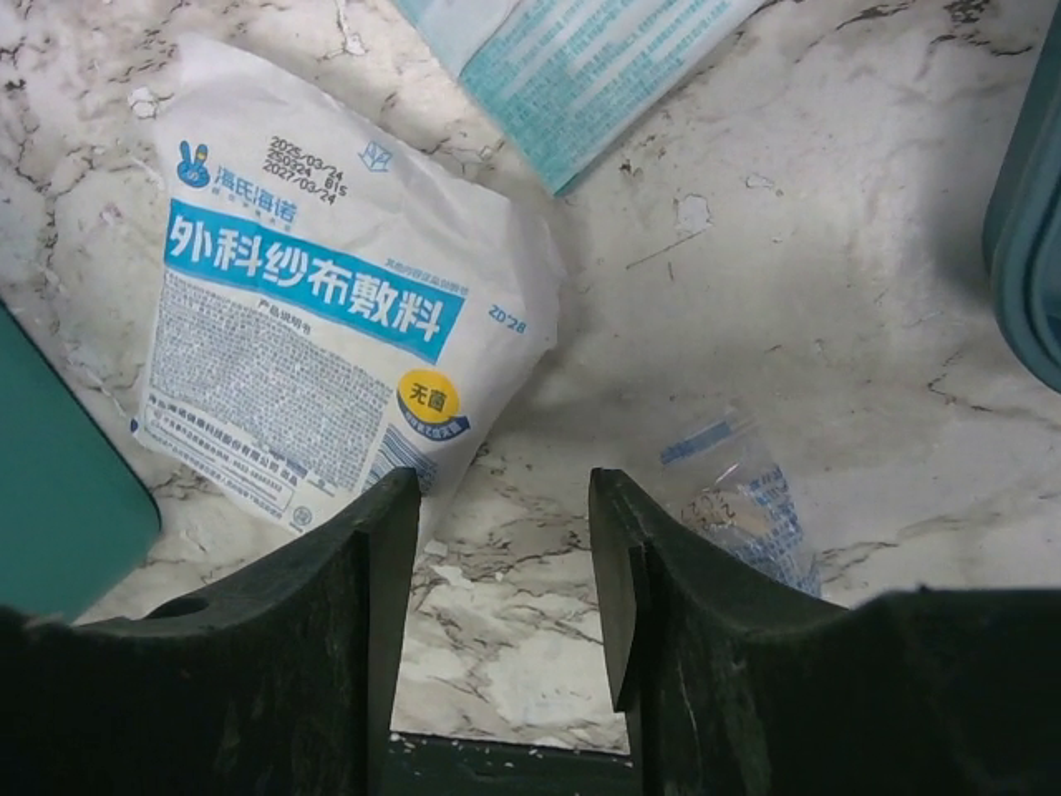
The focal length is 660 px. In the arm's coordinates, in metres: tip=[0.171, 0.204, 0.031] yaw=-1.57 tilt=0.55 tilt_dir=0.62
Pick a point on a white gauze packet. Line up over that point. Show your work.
White gauze packet: pixel (358, 305)
Where the gripper would land: (527, 446)
Error right in the picture ~ -0.033 m
Error up in the picture ~ 0.038 m
Picture right, in the arm's axes = (cos(yaw), sin(yaw)) = (cos(-1.57), sin(-1.57)) = (0.001, -1.000)
Picture up, in the arm's axes = (-sin(yaw), cos(yaw)) = (1.000, 0.001)
Move = error right * picture right + error up * picture up = -0.033 * (0.001, -1.000) + 0.038 * (1.000, 0.001) = (0.038, 0.033) m
Goal = tip + move = (0.171, 0.204) + (0.038, 0.033) = (0.209, 0.237) m
Length of the move = sqrt(0.038**2 + 0.033**2) = 0.050 m
Lined up already (within 0.02 m)? 0.050 >= 0.02, so no
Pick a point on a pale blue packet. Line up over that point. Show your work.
Pale blue packet: pixel (566, 73)
Where the gripper would land: (527, 446)
Error right in the picture ~ 0.010 m
Error up in the picture ~ 0.084 m
Picture right, in the arm's axes = (cos(yaw), sin(yaw)) = (cos(-1.57), sin(-1.57)) = (0.001, -1.000)
Picture up, in the arm's axes = (-sin(yaw), cos(yaw)) = (1.000, 0.001)
Move = error right * picture right + error up * picture up = 0.010 * (0.001, -1.000) + 0.084 * (1.000, 0.001) = (0.084, -0.010) m
Goal = tip + move = (0.171, 0.204) + (0.084, -0.010) = (0.255, 0.194) m
Length of the move = sqrt(0.084**2 + (-0.010)**2) = 0.085 m
Lined up already (within 0.02 m)? 0.085 >= 0.02, so no
